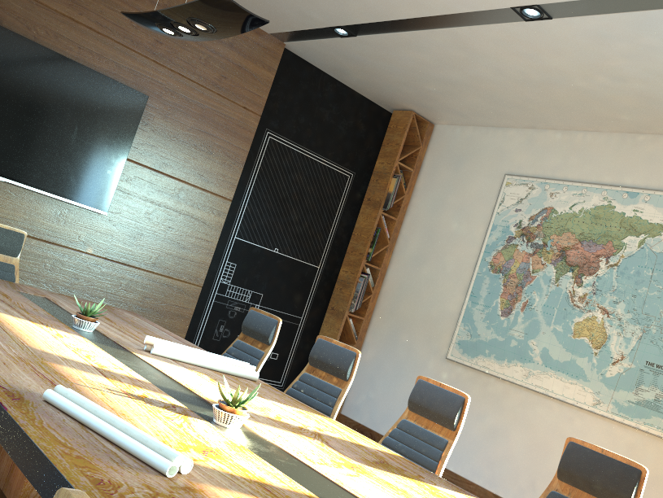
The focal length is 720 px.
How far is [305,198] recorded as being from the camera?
26.9 feet

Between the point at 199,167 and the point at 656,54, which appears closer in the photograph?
the point at 656,54

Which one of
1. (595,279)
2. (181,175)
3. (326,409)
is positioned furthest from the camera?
(181,175)

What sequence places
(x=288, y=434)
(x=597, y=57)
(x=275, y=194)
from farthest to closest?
1. (x=275, y=194)
2. (x=597, y=57)
3. (x=288, y=434)

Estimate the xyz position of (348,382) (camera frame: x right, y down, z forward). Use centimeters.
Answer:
(10, 81, 439)

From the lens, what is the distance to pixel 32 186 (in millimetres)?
6177

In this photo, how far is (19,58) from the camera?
234 inches

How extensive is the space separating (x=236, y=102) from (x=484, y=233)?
2.92 m

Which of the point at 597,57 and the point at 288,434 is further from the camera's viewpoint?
the point at 597,57

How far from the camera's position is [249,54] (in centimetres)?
734

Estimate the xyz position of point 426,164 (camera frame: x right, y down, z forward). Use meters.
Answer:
(1.13, -1.00, 8.56)

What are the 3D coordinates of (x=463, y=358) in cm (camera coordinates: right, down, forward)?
(136, 113, 736)

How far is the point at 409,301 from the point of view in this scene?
26.7 feet

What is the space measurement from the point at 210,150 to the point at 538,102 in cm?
322

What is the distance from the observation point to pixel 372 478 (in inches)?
104

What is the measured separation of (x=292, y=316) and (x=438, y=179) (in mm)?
2324

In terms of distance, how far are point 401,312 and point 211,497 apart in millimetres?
6418

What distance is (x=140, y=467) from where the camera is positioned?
192 centimetres

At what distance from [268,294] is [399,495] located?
5674 millimetres

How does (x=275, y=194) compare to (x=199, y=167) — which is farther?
(x=275, y=194)

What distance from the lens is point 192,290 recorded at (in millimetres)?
7366

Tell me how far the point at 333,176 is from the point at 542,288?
2.79m

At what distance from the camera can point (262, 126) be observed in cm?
769
